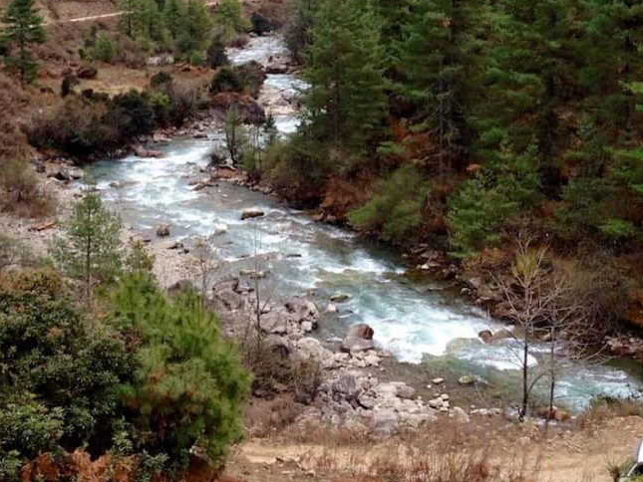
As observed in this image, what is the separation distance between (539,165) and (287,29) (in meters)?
46.0

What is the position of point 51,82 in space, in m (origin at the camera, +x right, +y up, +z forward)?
(-16.99, 10.02, 51.44)

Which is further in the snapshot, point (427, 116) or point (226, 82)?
point (226, 82)

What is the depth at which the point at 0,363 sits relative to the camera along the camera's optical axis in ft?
33.9

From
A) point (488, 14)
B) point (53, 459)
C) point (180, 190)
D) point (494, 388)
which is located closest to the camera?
point (53, 459)

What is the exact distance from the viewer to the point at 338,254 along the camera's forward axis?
32.6 m

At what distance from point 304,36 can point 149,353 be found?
183 feet

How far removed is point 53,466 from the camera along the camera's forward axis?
9.91 meters

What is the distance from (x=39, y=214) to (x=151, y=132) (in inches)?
598

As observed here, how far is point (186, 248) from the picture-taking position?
32.3 m

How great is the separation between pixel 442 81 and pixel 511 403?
16.8 m

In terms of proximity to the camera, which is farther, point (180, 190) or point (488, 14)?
point (180, 190)

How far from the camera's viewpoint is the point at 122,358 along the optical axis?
418 inches

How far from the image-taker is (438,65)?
33255 millimetres

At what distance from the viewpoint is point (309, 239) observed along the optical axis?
34.4 metres

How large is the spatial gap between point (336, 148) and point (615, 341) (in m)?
17.4

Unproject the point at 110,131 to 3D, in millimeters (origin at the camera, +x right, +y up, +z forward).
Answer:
(-12157, 6294, 46912)

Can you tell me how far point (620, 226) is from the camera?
26.0 metres

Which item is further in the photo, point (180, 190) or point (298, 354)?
point (180, 190)

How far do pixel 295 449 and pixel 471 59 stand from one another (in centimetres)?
2179

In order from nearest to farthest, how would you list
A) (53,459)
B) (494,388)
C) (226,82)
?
1. (53,459)
2. (494,388)
3. (226,82)

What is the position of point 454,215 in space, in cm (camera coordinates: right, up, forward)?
(510, 98, 3071)

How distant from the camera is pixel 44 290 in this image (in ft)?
36.6
